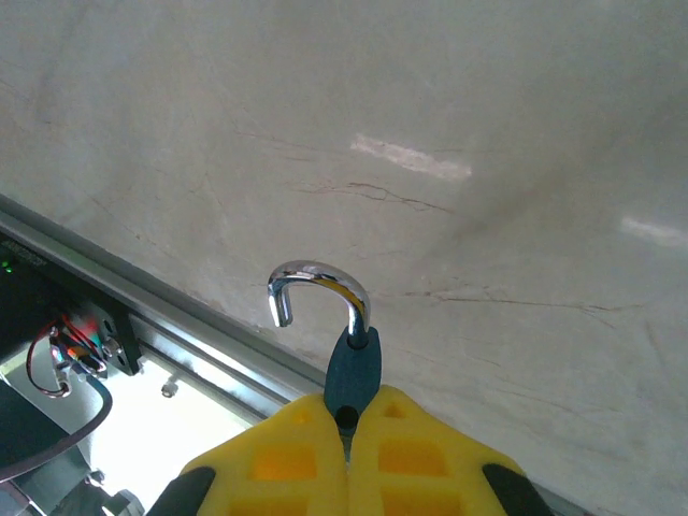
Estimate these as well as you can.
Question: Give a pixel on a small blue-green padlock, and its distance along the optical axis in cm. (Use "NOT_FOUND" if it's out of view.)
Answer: column 354, row 371, 9.5 centimetres

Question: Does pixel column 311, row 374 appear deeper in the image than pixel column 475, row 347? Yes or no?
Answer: yes

